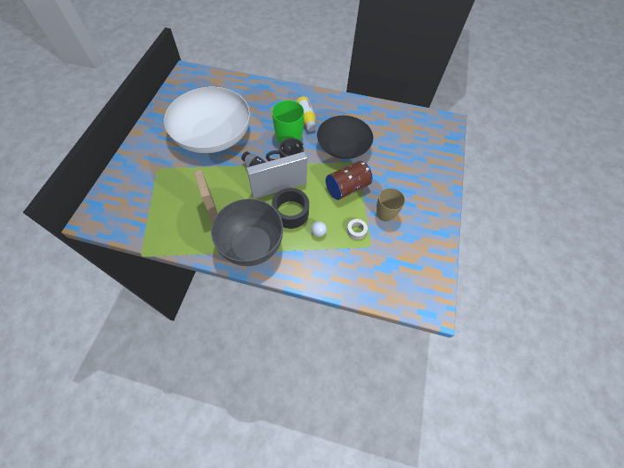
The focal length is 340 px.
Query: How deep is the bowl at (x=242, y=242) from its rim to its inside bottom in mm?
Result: 80 mm
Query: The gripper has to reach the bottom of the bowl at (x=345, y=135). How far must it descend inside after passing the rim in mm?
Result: 43 mm
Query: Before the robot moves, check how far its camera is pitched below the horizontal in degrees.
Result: 62 degrees
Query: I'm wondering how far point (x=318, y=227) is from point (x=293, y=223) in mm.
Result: 68 mm
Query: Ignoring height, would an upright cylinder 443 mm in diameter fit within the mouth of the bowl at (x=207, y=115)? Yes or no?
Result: no
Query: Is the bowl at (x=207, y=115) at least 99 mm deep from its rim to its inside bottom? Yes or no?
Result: no
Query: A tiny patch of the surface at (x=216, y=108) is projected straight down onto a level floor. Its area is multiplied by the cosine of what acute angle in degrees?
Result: 28 degrees
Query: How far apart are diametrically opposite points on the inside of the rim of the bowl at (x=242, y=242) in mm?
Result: 165 mm
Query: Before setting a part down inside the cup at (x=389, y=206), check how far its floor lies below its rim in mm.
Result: 76 mm
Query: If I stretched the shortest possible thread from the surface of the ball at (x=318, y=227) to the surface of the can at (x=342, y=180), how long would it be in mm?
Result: 84 mm
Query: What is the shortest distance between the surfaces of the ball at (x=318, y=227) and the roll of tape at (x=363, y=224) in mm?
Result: 56 mm
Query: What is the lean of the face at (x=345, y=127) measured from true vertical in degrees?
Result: 49 degrees
